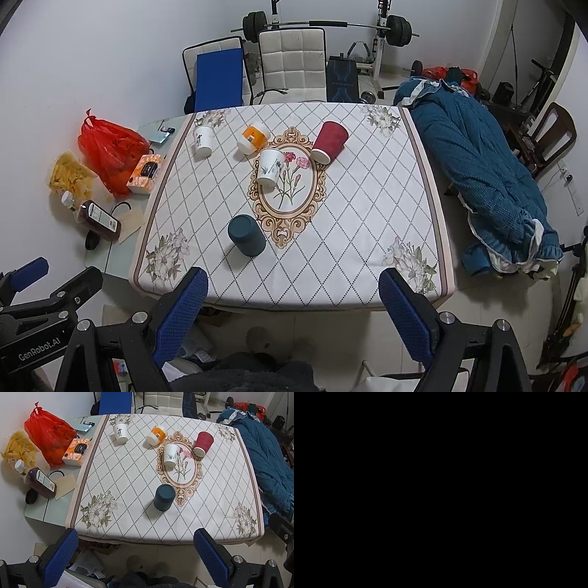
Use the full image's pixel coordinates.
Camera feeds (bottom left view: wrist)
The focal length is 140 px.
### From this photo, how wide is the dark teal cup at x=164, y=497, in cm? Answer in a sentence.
The dark teal cup at x=164, y=497 measures 6.7 cm across.

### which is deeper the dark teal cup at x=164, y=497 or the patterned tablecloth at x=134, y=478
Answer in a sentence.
Looking at the dark teal cup at x=164, y=497 and the patterned tablecloth at x=134, y=478, the one further back is the patterned tablecloth.

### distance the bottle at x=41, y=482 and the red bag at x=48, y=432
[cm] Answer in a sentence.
The vector from the bottle at x=41, y=482 to the red bag at x=48, y=432 has a length of 25.4 cm.

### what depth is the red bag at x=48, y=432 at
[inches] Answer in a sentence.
Relative to the camera, the red bag at x=48, y=432 sits at a depth of 21.7 in.

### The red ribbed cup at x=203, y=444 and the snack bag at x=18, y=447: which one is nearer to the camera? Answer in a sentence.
When the red ribbed cup at x=203, y=444 and the snack bag at x=18, y=447 are compared by distance to the camera, the closer is the snack bag.

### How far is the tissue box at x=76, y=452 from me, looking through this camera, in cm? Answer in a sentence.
The estimated depth of the tissue box at x=76, y=452 from the camera is 61.6 cm.

